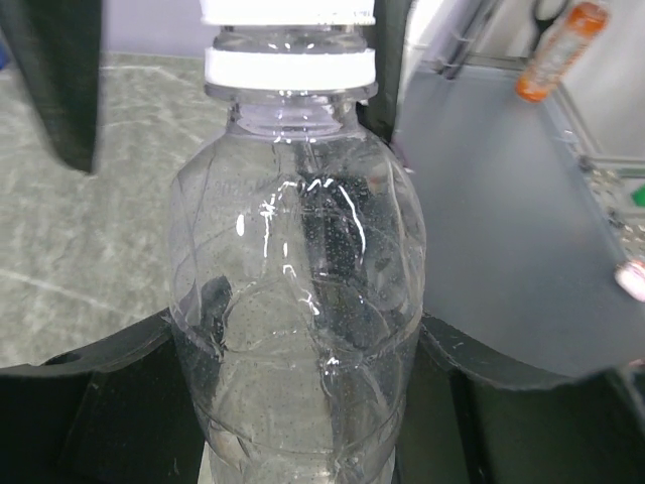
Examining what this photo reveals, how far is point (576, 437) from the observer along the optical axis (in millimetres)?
40

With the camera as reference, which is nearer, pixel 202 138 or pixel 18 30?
pixel 18 30

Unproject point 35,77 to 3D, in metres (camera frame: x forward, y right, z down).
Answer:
(0.091, -0.067, -0.039)

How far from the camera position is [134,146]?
1.847 feet

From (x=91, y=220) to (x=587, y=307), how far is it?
27.36 inches

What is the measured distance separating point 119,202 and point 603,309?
0.701m

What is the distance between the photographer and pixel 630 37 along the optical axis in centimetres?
87.0

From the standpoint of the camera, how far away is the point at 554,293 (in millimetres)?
572

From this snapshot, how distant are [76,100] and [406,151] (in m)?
0.603

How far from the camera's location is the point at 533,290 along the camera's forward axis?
0.567 m

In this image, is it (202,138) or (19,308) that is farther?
(202,138)

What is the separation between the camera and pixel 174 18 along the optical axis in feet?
2.146

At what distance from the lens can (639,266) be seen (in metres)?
0.599

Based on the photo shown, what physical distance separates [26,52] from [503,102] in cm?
84.4

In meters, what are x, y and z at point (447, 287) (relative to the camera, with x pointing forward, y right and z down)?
(0.542, 0.174, 0.060)

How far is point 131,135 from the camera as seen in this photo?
0.571 meters
